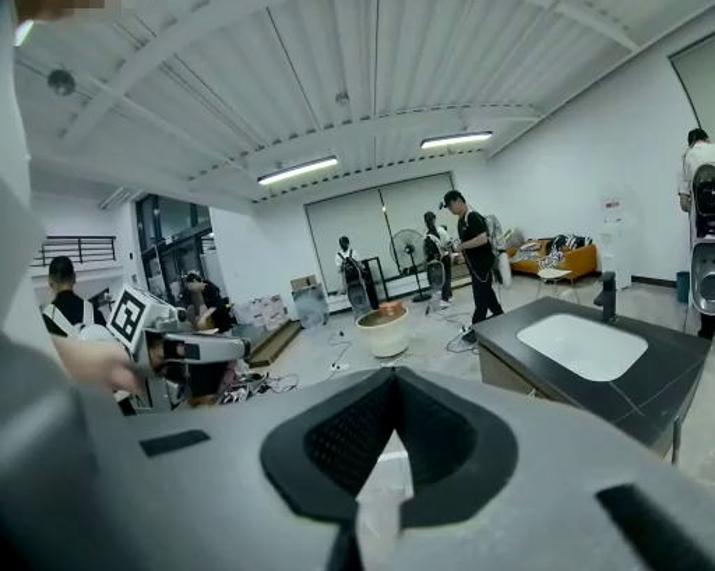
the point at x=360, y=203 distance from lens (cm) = 464.4
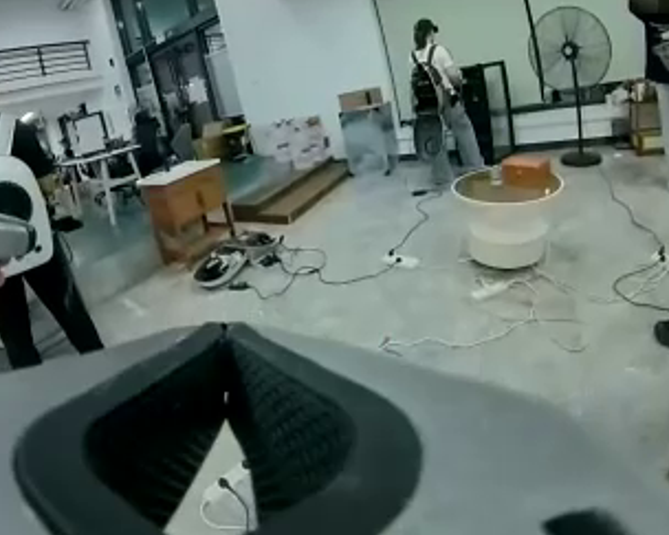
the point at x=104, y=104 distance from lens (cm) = 644.5
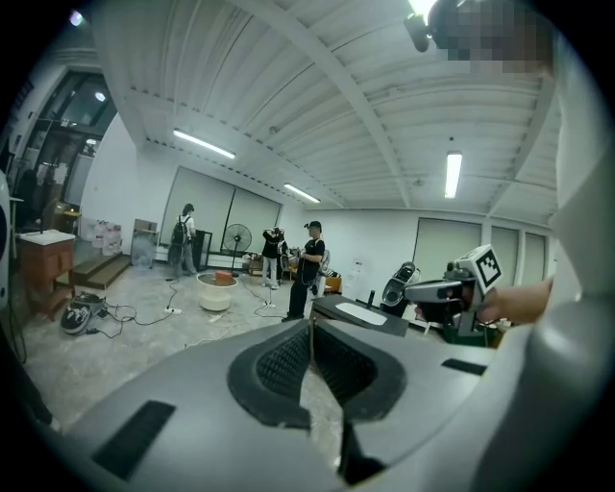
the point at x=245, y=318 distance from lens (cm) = 191.9
